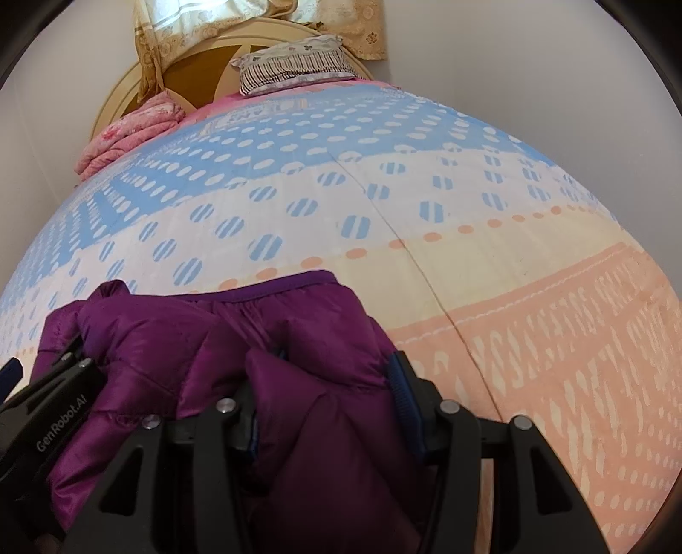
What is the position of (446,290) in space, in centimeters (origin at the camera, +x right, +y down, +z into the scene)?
(7.0, -0.1, 15.0)

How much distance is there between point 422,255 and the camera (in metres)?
0.171

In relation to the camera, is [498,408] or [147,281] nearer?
[498,408]

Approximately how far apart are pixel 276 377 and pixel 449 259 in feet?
0.452

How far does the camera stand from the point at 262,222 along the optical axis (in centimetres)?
21.8

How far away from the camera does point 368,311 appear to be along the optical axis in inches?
5.87

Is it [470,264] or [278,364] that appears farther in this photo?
[470,264]

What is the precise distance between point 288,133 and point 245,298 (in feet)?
1.258

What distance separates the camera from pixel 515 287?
0.467 ft

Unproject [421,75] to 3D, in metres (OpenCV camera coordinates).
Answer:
(0.554, -1.345, 1.134)

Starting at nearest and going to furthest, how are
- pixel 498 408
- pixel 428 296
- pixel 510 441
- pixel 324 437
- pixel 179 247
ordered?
pixel 510 441 < pixel 324 437 < pixel 498 408 < pixel 428 296 < pixel 179 247

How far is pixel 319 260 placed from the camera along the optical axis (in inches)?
7.09

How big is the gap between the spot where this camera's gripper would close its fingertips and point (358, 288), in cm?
5.2

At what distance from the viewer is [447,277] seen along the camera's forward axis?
0.514 feet

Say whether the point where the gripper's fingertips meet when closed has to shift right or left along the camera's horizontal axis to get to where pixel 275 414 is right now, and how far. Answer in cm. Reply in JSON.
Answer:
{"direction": "left", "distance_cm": 1.9}

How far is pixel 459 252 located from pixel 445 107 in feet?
1.845

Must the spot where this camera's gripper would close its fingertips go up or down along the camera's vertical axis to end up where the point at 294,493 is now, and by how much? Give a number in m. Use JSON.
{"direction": "down", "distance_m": 0.025}

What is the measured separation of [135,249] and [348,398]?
0.275 meters

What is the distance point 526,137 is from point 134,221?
157.2cm

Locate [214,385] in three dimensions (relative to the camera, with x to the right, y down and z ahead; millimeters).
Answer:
(-45, 35, 87)

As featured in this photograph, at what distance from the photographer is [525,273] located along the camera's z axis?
0.148 m

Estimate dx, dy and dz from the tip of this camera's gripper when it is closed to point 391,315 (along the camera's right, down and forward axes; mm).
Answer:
(32, -23, 15)

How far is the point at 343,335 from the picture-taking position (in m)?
0.105

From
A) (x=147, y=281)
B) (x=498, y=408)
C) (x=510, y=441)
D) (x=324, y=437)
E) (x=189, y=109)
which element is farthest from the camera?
(x=189, y=109)

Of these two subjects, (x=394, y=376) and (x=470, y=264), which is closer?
(x=394, y=376)

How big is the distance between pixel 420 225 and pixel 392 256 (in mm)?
42

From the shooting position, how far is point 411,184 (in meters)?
0.231
